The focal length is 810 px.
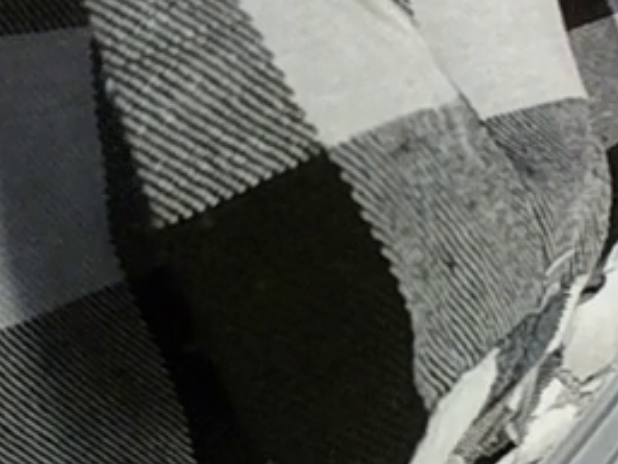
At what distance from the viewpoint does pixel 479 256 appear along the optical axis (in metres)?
0.092

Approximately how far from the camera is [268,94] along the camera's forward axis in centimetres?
7.8

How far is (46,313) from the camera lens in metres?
0.107

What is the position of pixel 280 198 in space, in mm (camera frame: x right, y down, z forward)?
(-3, -3, 77)

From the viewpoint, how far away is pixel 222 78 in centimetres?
7.5

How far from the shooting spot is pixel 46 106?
0.348 ft

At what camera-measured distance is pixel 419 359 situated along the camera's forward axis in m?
0.083

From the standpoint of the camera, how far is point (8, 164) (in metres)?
0.102

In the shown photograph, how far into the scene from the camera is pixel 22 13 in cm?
10.2

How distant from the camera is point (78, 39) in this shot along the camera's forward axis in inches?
4.26

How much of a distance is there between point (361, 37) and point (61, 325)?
0.187 ft

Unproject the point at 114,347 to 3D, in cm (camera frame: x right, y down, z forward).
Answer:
(-2.8, 1.7, 11.5)

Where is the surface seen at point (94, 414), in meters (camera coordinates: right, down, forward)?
(-0.031, 0.026, 0.112)

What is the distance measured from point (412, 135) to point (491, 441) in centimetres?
14.3
